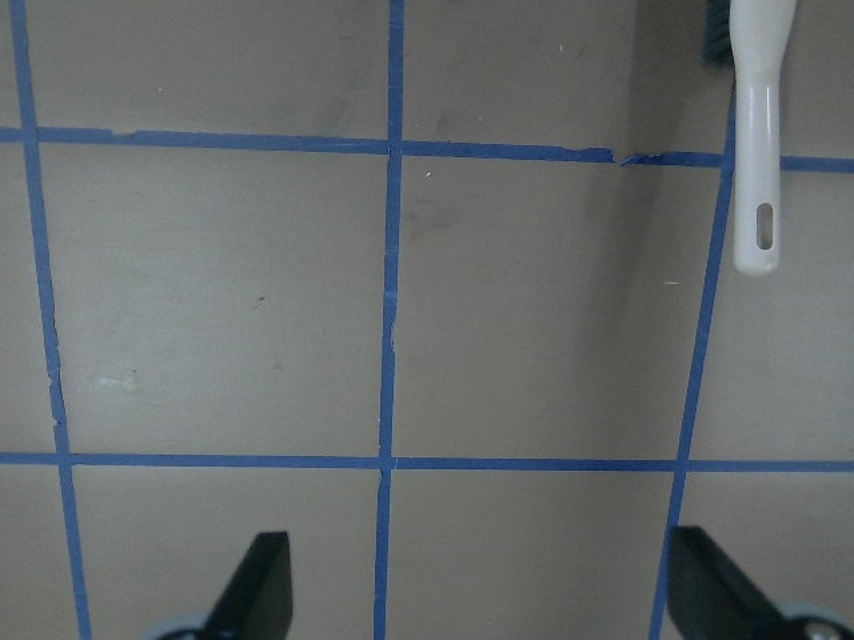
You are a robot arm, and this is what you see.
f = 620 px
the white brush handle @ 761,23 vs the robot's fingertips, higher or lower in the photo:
higher
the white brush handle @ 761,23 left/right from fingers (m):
right 0.184
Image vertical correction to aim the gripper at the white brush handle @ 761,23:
up
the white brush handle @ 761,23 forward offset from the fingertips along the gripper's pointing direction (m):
0.224
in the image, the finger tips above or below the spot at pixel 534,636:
above
